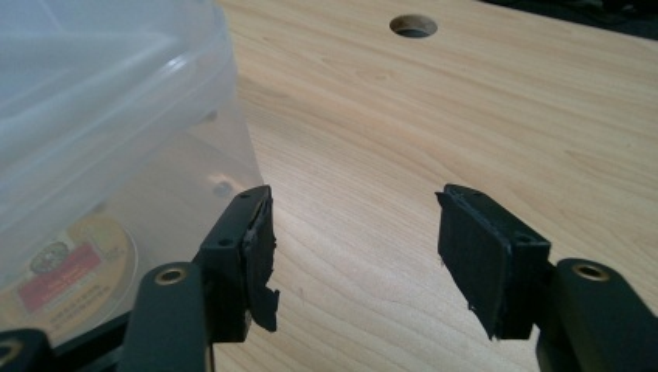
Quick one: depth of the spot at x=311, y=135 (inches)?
Roughly 10.4in.
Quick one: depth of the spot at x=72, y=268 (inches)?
Roughly 6.8in.
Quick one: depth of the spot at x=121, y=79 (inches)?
Roughly 4.5in.
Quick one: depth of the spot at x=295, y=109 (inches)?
Roughly 11.1in.
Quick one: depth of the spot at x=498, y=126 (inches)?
Roughly 10.3in.
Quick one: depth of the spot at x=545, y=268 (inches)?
Roughly 2.7in.
